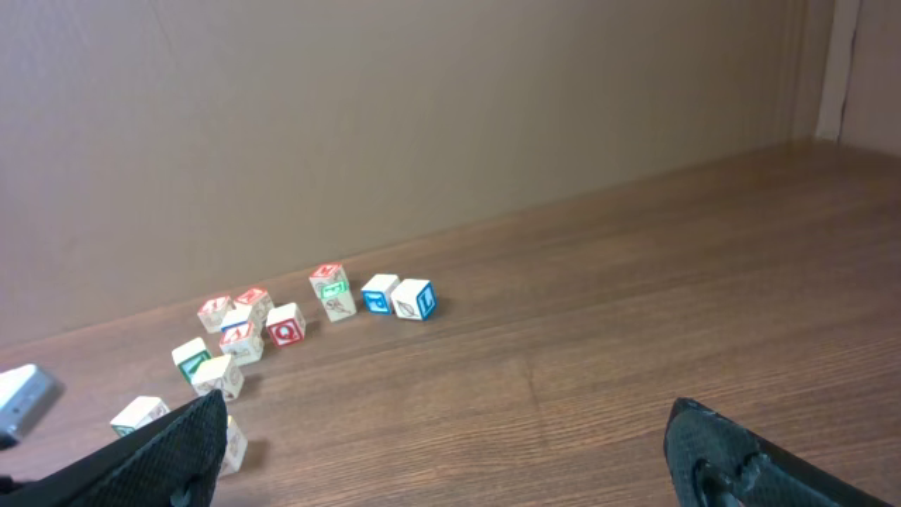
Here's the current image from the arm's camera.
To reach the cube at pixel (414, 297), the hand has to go left.
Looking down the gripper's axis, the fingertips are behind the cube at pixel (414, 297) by 31.5 centimeters.
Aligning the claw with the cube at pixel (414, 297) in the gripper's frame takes 3.3 centimeters to the left and 15.4 centimeters down.
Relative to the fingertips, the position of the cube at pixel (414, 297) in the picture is higher.
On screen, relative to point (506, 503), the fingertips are higher.
